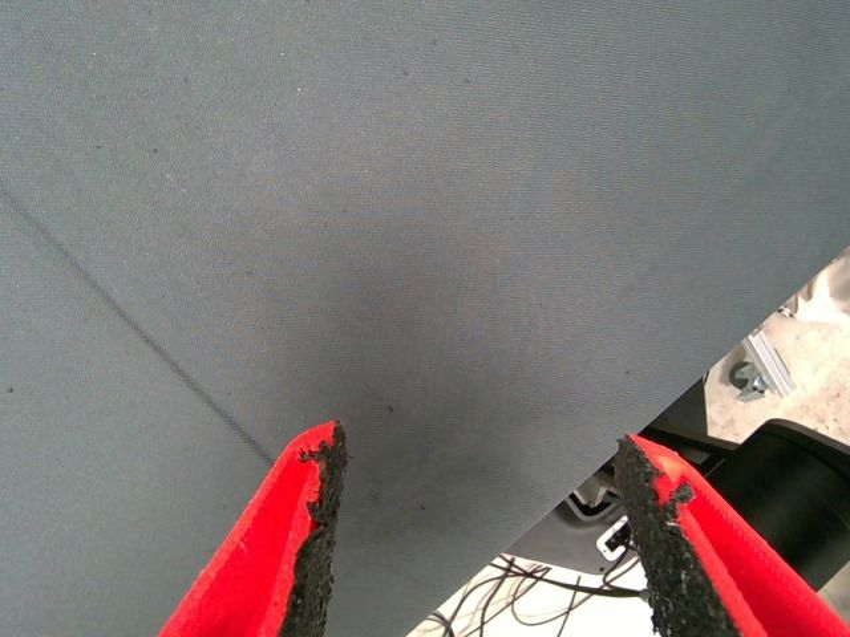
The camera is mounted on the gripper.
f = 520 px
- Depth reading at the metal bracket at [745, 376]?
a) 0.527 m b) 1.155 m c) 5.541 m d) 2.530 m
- b) 1.155 m
